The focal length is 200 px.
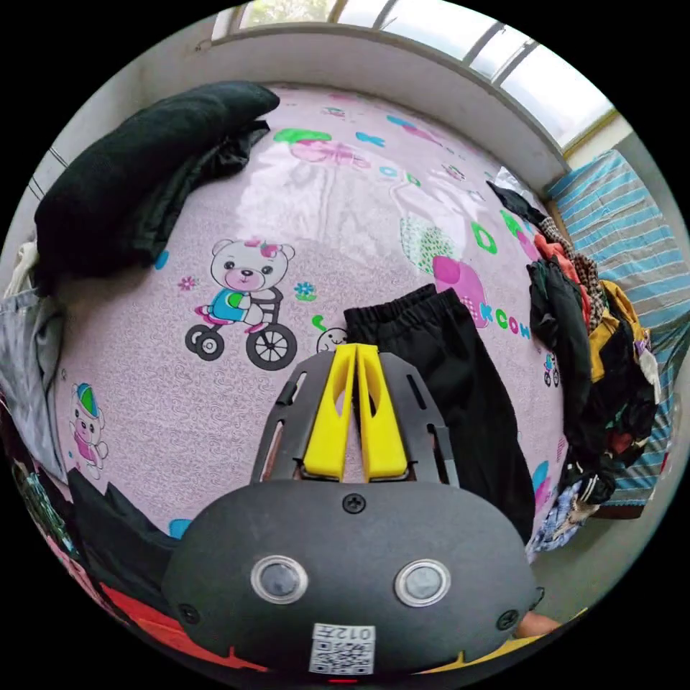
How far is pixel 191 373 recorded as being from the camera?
0.224 m

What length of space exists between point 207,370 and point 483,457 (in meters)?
0.469

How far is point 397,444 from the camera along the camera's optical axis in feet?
0.226

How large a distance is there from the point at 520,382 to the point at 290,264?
0.548 metres

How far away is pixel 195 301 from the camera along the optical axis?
0.242m

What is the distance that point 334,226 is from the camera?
0.325 meters

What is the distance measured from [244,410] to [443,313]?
1.029ft

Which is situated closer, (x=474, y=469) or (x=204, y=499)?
(x=204, y=499)

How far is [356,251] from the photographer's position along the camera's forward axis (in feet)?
1.060

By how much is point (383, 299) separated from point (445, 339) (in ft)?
0.376

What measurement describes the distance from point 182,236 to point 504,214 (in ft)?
3.428

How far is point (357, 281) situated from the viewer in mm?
310

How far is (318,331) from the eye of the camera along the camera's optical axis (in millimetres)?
279

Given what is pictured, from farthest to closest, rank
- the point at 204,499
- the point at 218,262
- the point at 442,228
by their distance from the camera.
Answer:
the point at 442,228 > the point at 218,262 > the point at 204,499

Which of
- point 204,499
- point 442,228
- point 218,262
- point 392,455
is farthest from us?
point 442,228

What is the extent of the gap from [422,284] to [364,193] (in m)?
0.246

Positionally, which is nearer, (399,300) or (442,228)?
(399,300)

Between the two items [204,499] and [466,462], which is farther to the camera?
[466,462]

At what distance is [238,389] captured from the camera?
0.783 ft

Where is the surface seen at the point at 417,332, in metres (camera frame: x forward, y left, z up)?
(0.273, -0.100, 0.026)

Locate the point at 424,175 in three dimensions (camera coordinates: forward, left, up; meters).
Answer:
(0.456, -0.238, 0.541)

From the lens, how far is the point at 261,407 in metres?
0.242

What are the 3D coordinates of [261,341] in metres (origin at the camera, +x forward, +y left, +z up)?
(0.258, 0.114, 0.012)
